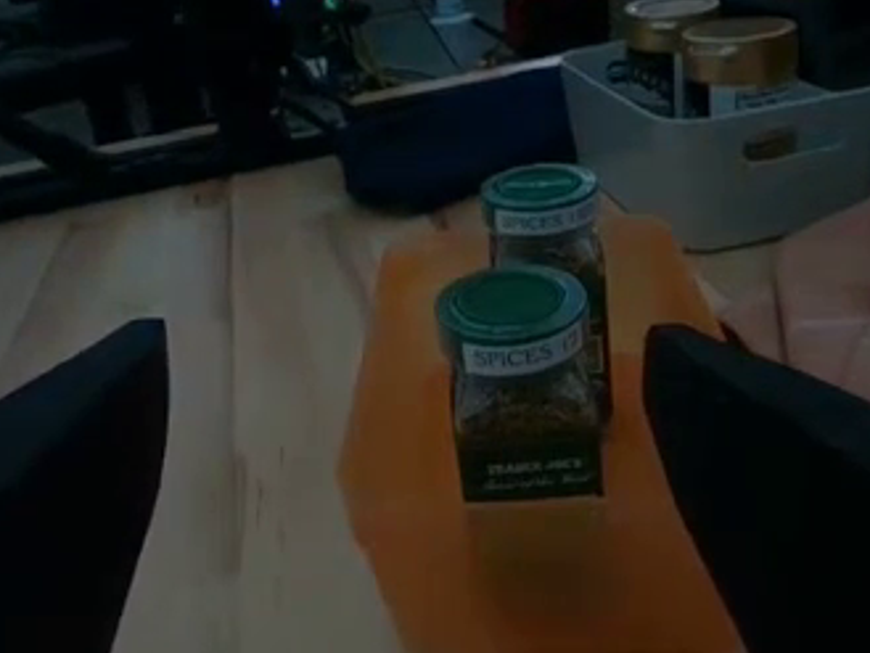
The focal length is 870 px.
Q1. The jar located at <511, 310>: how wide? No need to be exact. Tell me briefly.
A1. Approximately 4 cm.

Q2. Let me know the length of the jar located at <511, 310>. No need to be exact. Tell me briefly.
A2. 7 cm end to end.

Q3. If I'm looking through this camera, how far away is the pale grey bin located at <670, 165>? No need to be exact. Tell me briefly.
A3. Around 47 cm.

